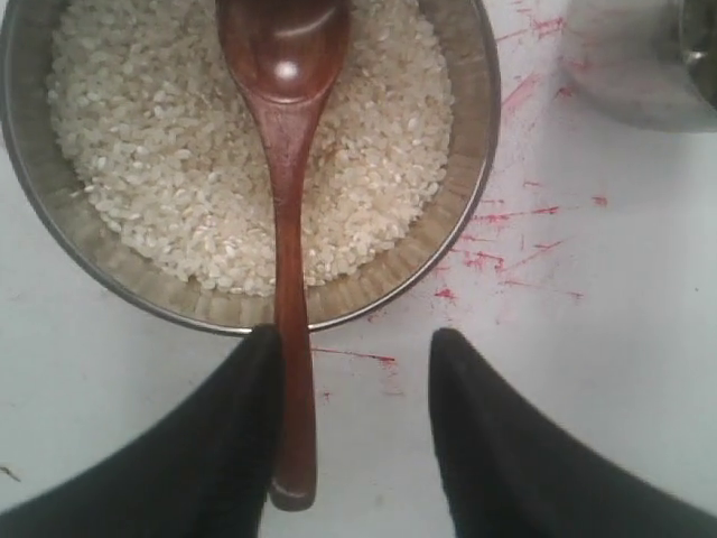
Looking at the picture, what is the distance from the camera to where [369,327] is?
10.08 inches

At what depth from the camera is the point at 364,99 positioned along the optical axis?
0.193m

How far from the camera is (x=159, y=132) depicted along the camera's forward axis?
0.604 feet

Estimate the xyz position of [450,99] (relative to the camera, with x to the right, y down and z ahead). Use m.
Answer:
(0.032, -0.049, 0.188)

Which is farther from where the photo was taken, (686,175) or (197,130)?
(686,175)

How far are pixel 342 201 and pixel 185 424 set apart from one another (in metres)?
0.125

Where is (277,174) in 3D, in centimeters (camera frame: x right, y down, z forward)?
(-2.6, -2.2, 17.5)

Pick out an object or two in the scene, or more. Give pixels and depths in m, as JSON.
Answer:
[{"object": "small steel cup", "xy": [639, 68], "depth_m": 0.184}, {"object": "steel bowl", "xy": [445, 213], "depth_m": 0.183}, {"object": "reddish-brown wooden spoon", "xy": [289, 223], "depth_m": 0.174}]

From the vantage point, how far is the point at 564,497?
64 millimetres

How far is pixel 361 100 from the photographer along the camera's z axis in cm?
19.3

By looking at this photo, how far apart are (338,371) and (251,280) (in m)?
0.084

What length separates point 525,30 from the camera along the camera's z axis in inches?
9.31

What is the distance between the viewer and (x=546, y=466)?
0.234 ft

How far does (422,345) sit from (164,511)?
0.210 meters

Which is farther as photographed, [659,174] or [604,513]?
[659,174]

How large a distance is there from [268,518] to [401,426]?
0.078 m

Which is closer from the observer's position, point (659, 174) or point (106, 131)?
point (106, 131)

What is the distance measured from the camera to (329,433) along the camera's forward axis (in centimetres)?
26.5
